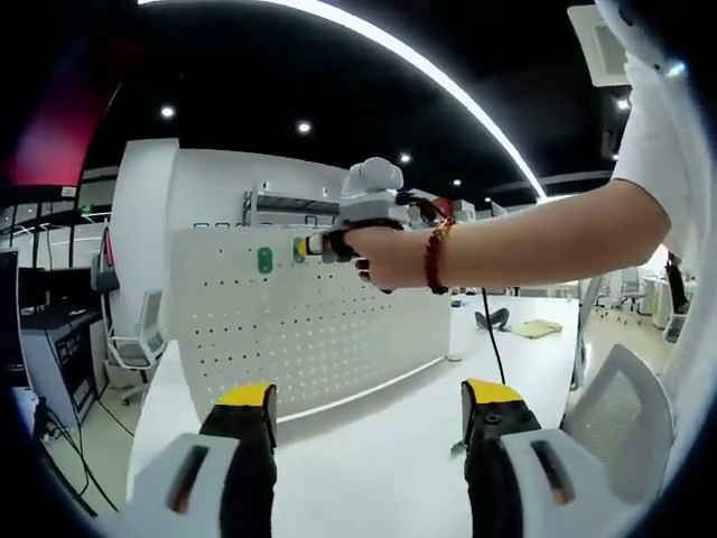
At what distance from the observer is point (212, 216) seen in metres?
2.268

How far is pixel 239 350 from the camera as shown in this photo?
34.9 centimetres

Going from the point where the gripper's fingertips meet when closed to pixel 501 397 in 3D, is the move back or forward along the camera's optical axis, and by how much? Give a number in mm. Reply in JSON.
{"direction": "back", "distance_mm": 45}

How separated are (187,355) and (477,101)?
2.655 metres

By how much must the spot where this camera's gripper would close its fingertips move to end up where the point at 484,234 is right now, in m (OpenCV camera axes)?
(0.096, -0.081, 0.042)

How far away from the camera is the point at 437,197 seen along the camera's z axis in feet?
16.197

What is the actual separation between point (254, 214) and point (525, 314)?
2.306 meters

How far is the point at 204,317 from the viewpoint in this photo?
0.314 meters

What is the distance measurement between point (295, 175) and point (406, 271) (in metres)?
3.198

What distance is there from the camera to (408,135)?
3.094 metres

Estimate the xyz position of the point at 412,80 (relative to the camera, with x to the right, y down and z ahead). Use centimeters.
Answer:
(53.1, -213.3, 192.1)

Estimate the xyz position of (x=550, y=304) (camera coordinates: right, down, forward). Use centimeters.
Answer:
(134.2, 21.9, 131.1)

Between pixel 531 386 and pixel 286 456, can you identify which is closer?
pixel 286 456

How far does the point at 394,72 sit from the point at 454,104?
0.973 m

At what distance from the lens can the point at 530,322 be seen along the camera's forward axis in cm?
92.9

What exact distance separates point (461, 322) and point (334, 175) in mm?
2960

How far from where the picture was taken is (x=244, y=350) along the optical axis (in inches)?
13.94

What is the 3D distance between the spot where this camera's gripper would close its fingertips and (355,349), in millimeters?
387

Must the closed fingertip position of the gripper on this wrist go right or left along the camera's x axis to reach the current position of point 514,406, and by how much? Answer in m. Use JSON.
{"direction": "right", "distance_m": 0.063}

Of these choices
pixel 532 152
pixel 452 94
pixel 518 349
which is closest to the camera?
pixel 518 349

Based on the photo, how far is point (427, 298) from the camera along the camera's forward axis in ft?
2.107

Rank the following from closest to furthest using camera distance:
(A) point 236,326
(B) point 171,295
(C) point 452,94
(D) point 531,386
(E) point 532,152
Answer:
(B) point 171,295
(A) point 236,326
(D) point 531,386
(C) point 452,94
(E) point 532,152

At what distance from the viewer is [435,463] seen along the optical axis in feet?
0.870

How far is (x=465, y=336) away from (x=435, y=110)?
9.536 ft

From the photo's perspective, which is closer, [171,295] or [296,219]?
[171,295]

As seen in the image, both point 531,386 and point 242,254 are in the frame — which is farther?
point 531,386

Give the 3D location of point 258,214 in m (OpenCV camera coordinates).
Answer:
(-1.275, -0.711, 2.579)
